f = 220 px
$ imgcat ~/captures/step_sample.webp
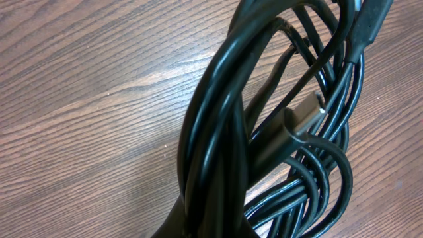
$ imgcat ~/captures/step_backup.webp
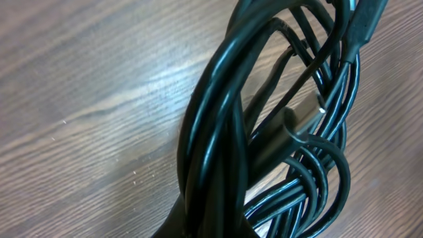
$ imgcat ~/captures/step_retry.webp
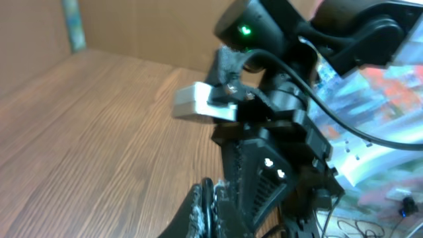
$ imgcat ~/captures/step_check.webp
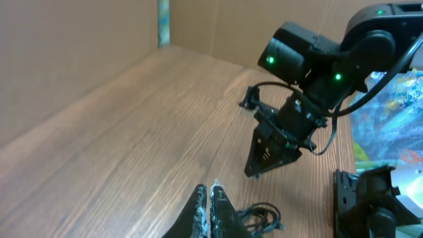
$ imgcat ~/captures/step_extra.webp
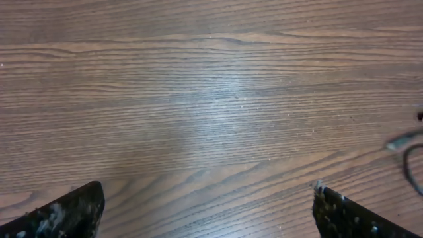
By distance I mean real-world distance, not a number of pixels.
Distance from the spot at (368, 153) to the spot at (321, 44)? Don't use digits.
sixteen centimetres
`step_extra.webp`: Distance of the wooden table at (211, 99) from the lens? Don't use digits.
twenty-six centimetres
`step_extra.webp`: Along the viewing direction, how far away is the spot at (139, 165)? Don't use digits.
twenty-four centimetres
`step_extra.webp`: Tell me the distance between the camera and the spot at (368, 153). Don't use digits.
twenty-eight centimetres
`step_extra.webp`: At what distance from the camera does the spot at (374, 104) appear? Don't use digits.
twenty-nine centimetres
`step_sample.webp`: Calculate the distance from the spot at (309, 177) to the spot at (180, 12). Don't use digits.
twenty-four centimetres
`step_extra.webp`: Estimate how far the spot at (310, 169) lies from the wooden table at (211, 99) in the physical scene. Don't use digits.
fifteen centimetres
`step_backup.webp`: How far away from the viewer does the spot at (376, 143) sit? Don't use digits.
thirty centimetres
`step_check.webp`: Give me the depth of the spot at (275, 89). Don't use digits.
eighty-one centimetres
